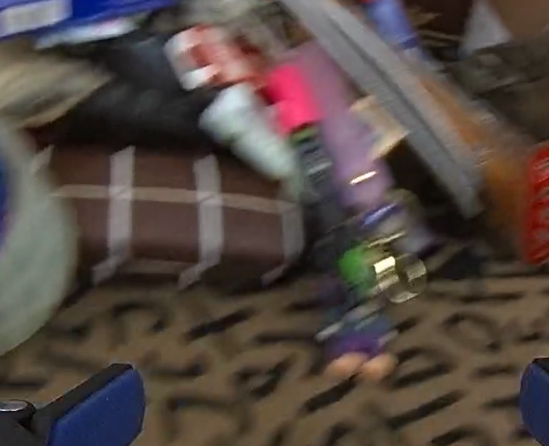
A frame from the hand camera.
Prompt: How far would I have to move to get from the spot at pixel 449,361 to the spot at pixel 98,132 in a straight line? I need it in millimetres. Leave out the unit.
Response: 197

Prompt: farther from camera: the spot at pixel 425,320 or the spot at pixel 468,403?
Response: spot at pixel 425,320

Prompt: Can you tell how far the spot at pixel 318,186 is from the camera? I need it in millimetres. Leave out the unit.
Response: 287

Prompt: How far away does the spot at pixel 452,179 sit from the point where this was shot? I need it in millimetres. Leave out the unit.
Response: 292

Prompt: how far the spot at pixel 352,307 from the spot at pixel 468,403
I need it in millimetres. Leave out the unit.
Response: 66

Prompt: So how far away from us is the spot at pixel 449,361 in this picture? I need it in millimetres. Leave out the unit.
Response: 275

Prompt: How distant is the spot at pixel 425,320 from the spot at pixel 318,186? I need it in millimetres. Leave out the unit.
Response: 81

